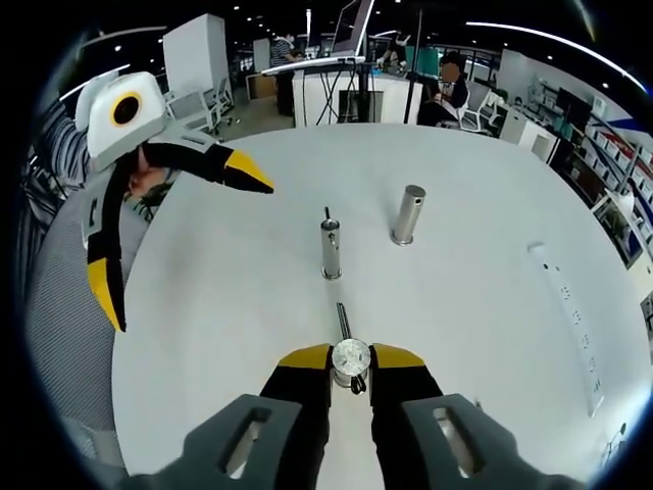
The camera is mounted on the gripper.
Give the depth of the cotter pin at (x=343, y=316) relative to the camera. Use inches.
6.9

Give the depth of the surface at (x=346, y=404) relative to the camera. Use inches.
5.1

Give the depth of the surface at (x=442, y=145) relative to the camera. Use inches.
16.5

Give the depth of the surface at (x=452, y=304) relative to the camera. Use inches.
7.1

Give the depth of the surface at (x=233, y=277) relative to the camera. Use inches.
7.8

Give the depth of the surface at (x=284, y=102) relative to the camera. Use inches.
114.0

